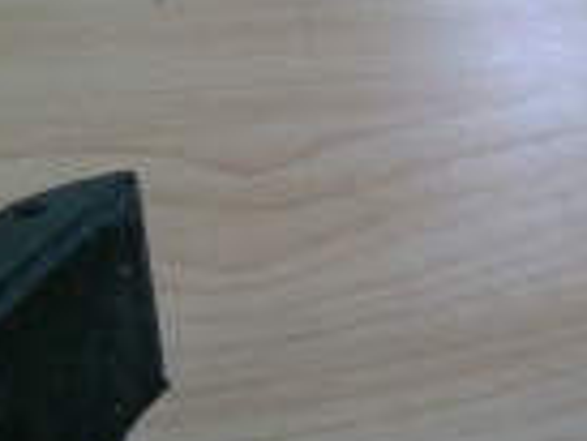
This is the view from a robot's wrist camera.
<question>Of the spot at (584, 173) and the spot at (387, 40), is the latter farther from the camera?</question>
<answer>Yep</answer>
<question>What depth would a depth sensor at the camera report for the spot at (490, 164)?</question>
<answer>19.5 centimeters</answer>
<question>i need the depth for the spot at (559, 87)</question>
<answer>21.0 centimeters</answer>
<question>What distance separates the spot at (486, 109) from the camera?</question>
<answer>20.8 centimeters</answer>
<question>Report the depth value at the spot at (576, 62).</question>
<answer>21.7 centimeters</answer>
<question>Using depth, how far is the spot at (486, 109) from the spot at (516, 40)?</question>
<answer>2.9 centimeters</answer>
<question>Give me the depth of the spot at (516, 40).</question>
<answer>22.5 centimeters</answer>
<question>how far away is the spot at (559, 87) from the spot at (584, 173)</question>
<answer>3.0 centimeters</answer>
